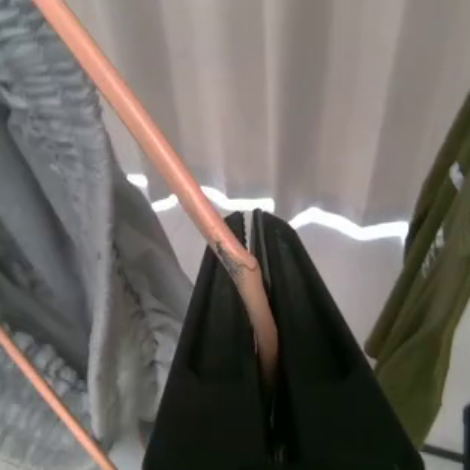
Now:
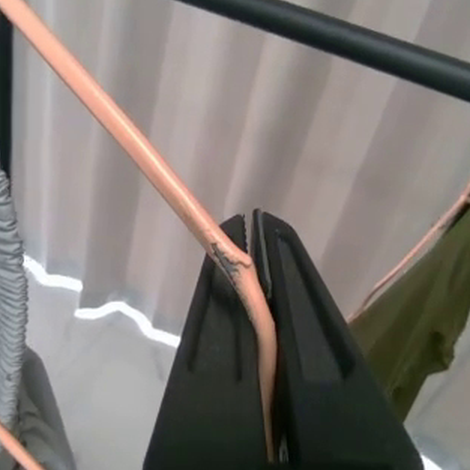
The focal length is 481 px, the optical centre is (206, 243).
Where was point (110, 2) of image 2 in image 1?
out of view
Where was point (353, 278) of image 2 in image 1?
[430, 82]
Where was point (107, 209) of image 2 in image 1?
[144, 92]
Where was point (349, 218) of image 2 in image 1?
[412, 13]
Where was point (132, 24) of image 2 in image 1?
out of view
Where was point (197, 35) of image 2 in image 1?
out of view
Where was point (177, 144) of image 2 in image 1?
out of view
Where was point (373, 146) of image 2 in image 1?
out of view
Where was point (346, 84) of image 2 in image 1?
out of view
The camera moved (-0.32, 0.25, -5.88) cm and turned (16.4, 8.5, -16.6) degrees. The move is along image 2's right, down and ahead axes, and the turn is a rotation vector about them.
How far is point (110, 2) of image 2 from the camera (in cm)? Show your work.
Match in image 1: out of view, so can't triangulate
Depth by eye ≈ 110.8 cm
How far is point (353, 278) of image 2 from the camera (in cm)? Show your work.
Match in image 1: (430, 82)
Lens distortion: small
Corrected for the turn = (430, 82) rotated by (-16.4, -8.5, 16.6) degrees = (357, 282)
Disparity in x = 357 − 353 = 4 px, too small to triangulate
Depth by eye ≈ 117.8 cm
